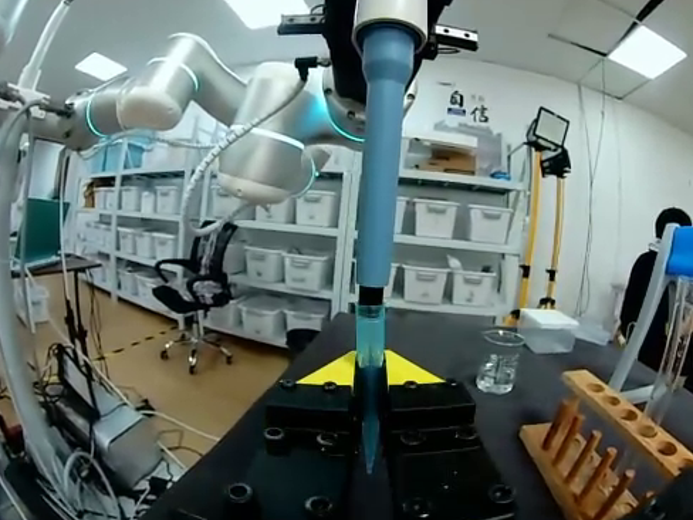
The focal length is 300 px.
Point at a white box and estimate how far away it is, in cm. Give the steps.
Pixel: (438, 215)
Endpoints: (416, 217), (454, 220)
Size in pixels = sqrt((454 - 416)^2 + (220 - 217)^2) = 38 px
Actual size: about 24.5 cm
Distance from the camera = focal length * actual size / size in pixels = 300 * 24.5 / 38 = 193.4 cm
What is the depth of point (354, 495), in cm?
18.4
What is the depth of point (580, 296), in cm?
218.1
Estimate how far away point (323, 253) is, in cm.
216.6
